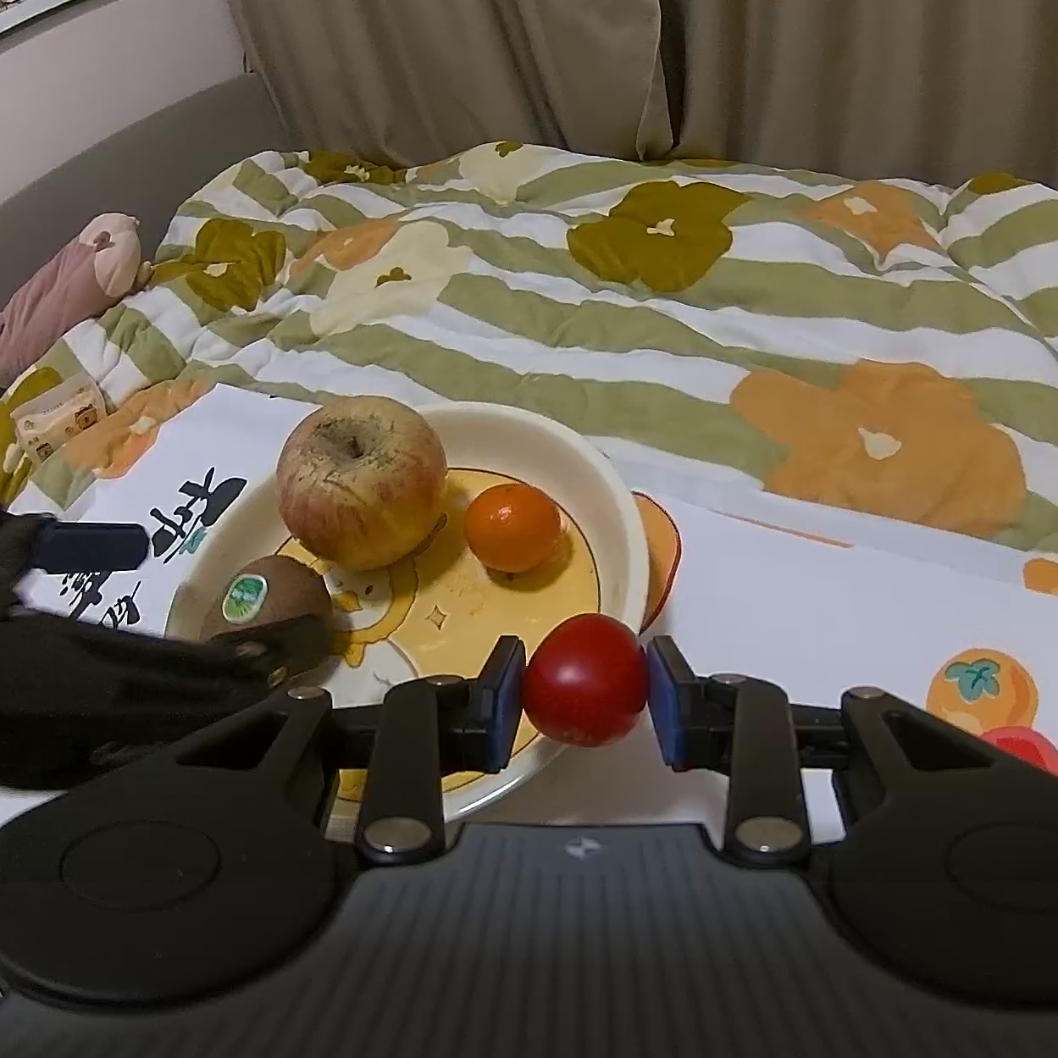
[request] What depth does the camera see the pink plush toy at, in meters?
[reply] 0.792 m
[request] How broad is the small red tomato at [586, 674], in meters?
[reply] 0.025 m
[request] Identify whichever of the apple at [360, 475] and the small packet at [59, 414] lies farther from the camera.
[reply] The small packet
